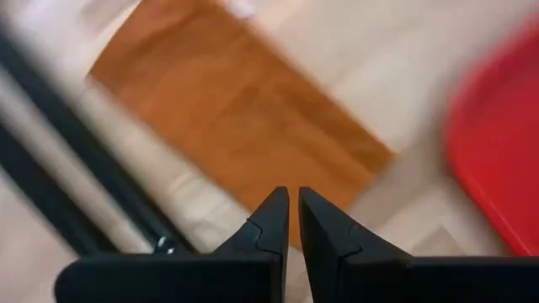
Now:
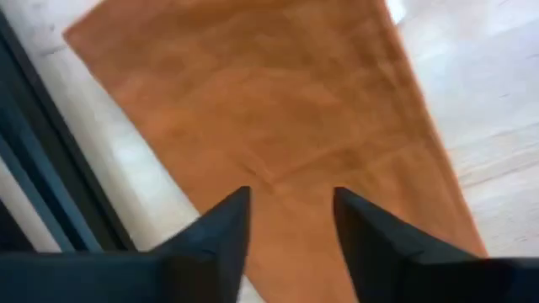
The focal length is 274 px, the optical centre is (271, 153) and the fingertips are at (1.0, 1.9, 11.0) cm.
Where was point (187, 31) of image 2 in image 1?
[144, 55]
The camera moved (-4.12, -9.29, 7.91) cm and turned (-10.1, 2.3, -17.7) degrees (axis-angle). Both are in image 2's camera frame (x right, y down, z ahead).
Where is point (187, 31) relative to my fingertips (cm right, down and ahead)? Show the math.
Same point in image 1: (144, 55)
Lens distortion: small
Corrected for the turn = (144, 55) rotated by (10.1, -2.3, 17.7) degrees = (165, -47)
Shift in y = -47 - 31 = -78 px
Pixels from centre = -47 - 153 = -200 px
Depth = (focal length * move down - pixels from centre * move ahead) / shift = (274 * (-9.29) - (-200) * 7.91) / (-78) = (-2545.46 - (-1582)) / (-78) = -963.46 / (-78) = 12.4 cm
Right of the camera = (x - centre x) * depth / focal length = (187 - 271) * 12.4 / 274 = -3.8 cm
Down from the camera = (y - centre y) * depth / focal length = (31 - 153) * 12.4 / 274 = -5.5 cm
From the fingertips = (right, down, depth) - fingertips = (-3.8, -5.5, 12.4) - (1.0, 1.9, 11.0) = (-4.8, -7.4, 1.4) cm
Would closing now pinch that exact spot? no
